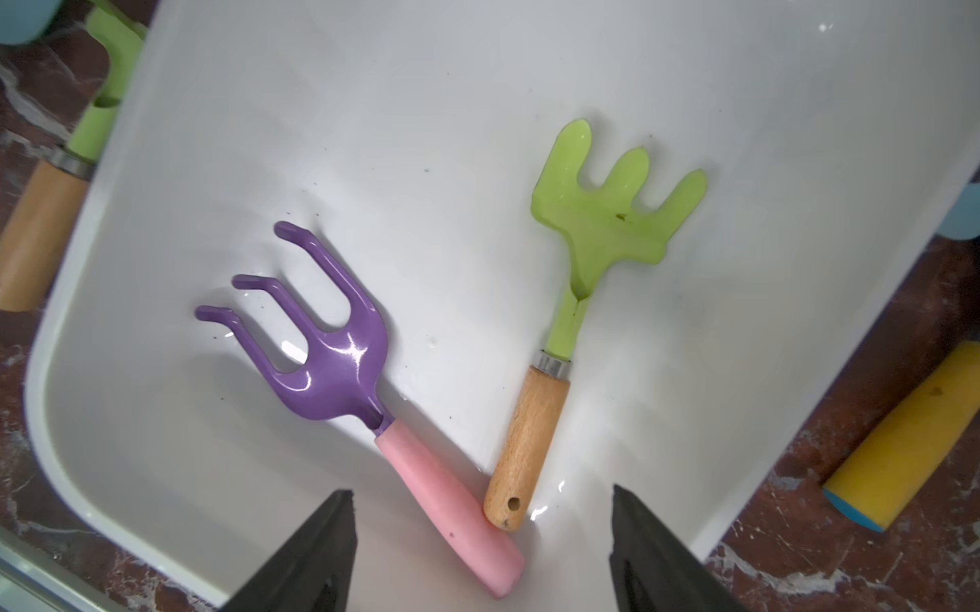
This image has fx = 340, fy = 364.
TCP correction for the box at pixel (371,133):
0.06 meters to the left; 0.08 meters up
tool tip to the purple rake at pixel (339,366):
0.12 meters
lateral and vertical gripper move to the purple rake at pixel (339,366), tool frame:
0.08 meters to the left; 0.02 meters down
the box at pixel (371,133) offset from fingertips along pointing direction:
0.14 meters
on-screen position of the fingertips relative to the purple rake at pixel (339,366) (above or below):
below
